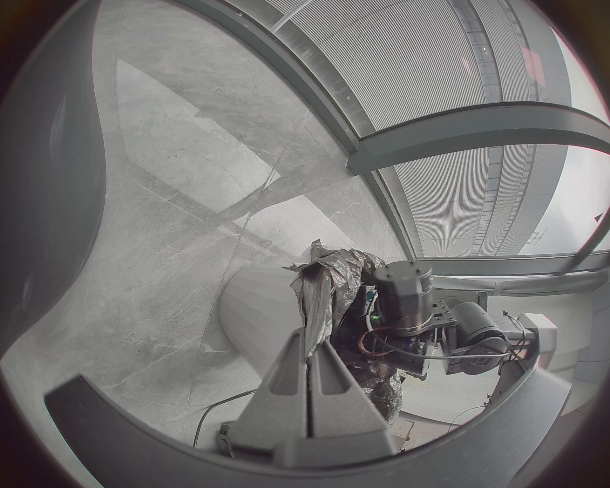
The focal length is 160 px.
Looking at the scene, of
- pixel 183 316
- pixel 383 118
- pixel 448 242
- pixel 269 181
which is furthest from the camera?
pixel 448 242

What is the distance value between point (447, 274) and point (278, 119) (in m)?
1.912

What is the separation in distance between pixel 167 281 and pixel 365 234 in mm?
731

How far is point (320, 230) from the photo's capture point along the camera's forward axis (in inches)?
19.62

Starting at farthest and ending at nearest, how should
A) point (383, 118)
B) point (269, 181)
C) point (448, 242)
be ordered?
point (448, 242) > point (383, 118) > point (269, 181)

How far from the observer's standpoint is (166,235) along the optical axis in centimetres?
22.2

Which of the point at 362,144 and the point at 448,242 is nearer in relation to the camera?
the point at 362,144

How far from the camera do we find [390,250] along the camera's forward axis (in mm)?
1017

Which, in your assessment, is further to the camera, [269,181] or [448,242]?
[448,242]

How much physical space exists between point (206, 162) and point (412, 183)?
980 millimetres

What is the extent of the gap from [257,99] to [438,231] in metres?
1.411

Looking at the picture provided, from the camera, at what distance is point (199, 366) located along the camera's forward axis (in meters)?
0.237

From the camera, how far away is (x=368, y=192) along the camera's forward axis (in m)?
0.783

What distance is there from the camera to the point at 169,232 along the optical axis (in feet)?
0.742

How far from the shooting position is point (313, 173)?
0.487 meters

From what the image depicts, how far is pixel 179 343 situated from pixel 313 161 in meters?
0.574

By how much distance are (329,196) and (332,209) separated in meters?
0.044

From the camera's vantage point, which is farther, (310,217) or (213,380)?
(310,217)

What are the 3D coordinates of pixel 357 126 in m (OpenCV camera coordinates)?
(0.226, -0.505, 0.594)

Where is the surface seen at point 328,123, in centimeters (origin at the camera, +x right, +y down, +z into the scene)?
(9.4, -47.4, 55.6)

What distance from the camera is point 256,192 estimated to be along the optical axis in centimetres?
34.8

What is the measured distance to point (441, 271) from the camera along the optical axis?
4.536 ft

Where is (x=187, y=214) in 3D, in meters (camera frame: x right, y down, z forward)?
(-0.205, -0.052, 0.248)
